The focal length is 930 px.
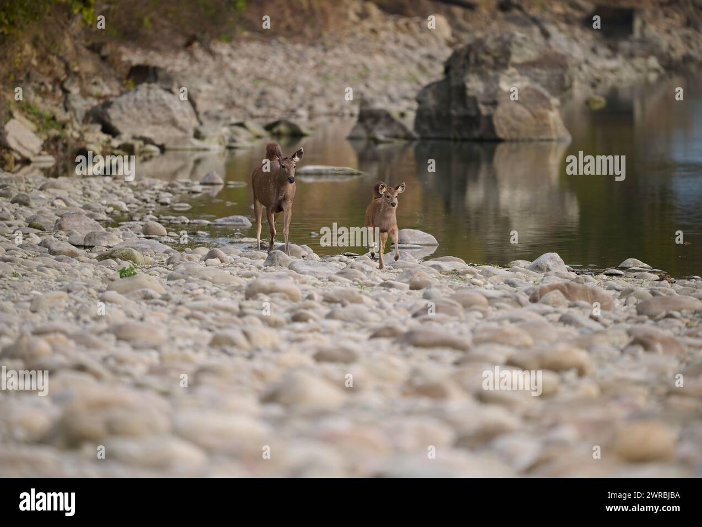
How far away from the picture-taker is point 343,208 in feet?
49.2

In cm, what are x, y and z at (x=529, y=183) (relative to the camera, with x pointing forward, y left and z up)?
(1863, -358, 159)

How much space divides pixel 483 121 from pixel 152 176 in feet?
38.0

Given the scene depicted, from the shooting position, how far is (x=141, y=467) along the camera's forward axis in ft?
13.8

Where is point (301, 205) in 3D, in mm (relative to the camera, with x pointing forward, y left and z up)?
(15272, 814, 945)

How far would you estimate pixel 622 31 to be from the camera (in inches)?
2491

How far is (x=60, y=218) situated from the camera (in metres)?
11.9

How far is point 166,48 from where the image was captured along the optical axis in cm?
3668

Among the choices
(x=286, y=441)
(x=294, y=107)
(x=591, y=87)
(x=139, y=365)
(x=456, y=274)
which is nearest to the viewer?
(x=286, y=441)

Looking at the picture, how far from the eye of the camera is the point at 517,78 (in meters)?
27.1

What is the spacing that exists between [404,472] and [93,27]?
92.2 feet

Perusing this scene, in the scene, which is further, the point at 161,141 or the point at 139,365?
the point at 161,141

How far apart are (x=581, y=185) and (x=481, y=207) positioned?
143 inches

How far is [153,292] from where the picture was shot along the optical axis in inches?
297

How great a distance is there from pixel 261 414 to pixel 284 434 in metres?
0.29

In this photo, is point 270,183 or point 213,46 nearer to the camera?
point 270,183

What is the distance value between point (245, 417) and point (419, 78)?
40.8 meters

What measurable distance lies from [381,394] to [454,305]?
2.20 m

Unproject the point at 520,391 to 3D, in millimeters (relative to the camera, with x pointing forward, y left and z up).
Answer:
(5283, -960, -727)

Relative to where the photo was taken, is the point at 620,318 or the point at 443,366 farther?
the point at 620,318

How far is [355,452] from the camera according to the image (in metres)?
4.38

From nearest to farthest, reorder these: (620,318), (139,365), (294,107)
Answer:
(139,365) → (620,318) → (294,107)

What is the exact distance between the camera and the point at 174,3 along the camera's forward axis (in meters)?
34.6
